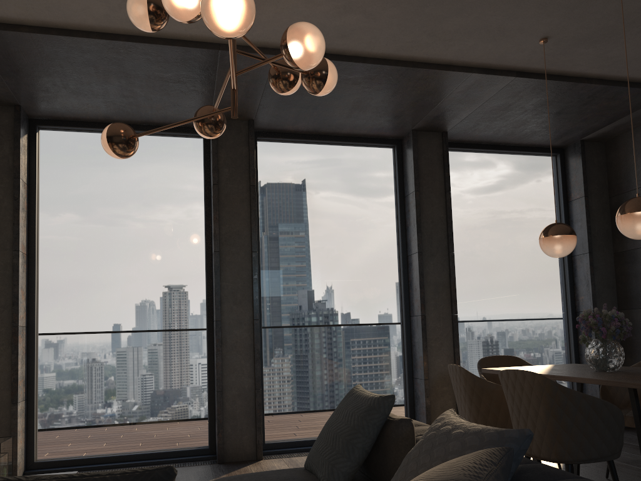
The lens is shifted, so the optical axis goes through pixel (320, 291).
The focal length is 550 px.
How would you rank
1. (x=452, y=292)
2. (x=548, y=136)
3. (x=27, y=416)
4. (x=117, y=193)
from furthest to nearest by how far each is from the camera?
(x=548, y=136), (x=452, y=292), (x=117, y=193), (x=27, y=416)

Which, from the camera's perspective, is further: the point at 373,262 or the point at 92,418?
the point at 373,262

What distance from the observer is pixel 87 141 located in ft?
16.1

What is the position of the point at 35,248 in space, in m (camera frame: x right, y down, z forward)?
(-2.42, -0.36, 4.70)

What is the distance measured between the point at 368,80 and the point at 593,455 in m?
3.08

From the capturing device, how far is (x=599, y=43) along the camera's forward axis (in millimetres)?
3957

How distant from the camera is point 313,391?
5204 mm

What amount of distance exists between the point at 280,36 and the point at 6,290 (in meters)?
2.89

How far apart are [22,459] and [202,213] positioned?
252 centimetres

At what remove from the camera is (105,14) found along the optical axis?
340 cm

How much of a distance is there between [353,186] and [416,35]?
1887mm

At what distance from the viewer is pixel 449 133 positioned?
550cm

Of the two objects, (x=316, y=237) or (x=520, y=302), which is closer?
(x=316, y=237)

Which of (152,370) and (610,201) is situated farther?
(610,201)

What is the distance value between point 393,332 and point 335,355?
631 mm

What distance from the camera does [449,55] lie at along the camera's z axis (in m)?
4.05

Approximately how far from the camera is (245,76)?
13.6 ft

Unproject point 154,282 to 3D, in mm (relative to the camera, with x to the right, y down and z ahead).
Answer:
(-1485, -75, 4941)

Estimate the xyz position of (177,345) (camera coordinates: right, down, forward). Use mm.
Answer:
(-1279, 484, 4943)

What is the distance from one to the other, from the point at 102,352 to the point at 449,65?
368 cm

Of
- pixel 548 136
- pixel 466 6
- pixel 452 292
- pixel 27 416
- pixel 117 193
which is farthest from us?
pixel 548 136

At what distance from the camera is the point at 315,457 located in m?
2.56

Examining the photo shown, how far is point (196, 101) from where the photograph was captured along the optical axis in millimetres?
4573
